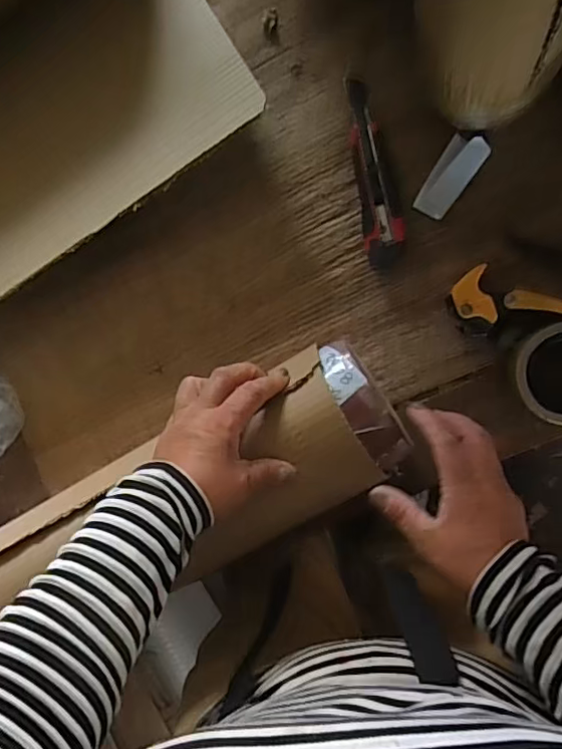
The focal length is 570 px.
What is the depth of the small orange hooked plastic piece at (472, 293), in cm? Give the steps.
Edge pixels: (478, 265), (492, 325)
Real span across the view ≈ 5.4 cm
Apparent span = √((492 − 478)² + (325 − 265)²) = 62 px
Distance from the camera = focal length × real span ÷ apparent span = 570 × 5.4 ÷ 62 = 49.6 cm
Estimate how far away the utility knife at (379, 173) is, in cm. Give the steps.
Edge pixels: (362, 81), (388, 266)
Real span across the view ≈ 18.4 cm
Apparent span = √((388 − 362)² + (266 − 81)²) = 187 px
Distance from the camera = focal length × real span ÷ apparent span = 570 × 18.4 ÷ 187 = 56.1 cm
